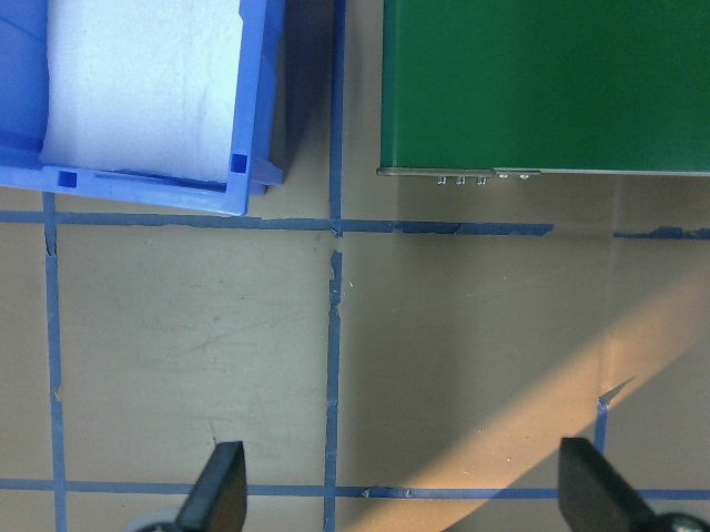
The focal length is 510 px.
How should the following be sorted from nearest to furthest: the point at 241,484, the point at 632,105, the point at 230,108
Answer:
the point at 241,484
the point at 632,105
the point at 230,108

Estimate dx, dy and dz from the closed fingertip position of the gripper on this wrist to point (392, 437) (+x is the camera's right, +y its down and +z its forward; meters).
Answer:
(0.018, 0.094, 0.299)

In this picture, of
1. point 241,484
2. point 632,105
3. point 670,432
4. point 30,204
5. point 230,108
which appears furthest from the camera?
point 670,432

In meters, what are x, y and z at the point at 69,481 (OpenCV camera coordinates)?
(-0.259, 0.192, 0.461)

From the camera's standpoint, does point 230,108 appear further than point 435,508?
No

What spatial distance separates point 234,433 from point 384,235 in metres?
0.220

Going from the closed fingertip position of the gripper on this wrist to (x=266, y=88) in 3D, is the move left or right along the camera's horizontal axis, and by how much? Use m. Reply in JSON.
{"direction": "left", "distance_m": 0.078}

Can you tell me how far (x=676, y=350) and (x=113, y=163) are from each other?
1.636 feet

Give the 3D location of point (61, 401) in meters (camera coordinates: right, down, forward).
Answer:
(-0.261, 0.118, 0.452)

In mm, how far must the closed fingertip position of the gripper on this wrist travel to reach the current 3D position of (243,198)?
181

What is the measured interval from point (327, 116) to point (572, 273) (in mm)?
248

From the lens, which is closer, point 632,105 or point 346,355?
point 632,105

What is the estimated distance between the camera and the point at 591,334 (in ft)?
1.481

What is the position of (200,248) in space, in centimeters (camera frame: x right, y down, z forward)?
(-13.4, -1.6, 43.8)

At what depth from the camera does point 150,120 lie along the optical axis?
396 millimetres

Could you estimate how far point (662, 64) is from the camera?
35.5 cm

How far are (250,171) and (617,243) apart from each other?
324mm

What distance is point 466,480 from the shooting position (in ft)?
1.527

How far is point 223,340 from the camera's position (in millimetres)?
448

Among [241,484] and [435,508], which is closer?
[241,484]

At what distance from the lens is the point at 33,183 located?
0.949 ft

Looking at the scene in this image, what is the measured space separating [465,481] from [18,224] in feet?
1.474

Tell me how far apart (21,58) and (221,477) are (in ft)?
1.234

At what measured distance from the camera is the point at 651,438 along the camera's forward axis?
1.521 feet

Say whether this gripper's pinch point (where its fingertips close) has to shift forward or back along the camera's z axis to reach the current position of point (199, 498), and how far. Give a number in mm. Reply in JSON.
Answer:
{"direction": "back", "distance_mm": 45}

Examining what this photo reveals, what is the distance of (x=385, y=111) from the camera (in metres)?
0.357

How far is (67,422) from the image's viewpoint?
454 millimetres
